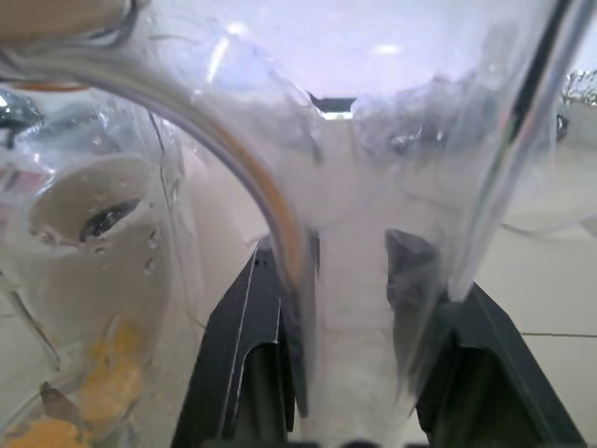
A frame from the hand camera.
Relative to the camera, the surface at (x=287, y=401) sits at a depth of 6.8 cm.
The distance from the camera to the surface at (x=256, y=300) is 6.9 cm.
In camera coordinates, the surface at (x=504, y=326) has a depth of 7.0 cm.
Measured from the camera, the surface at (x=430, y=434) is 7.3 cm away.
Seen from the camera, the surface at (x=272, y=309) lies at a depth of 6.9 cm.
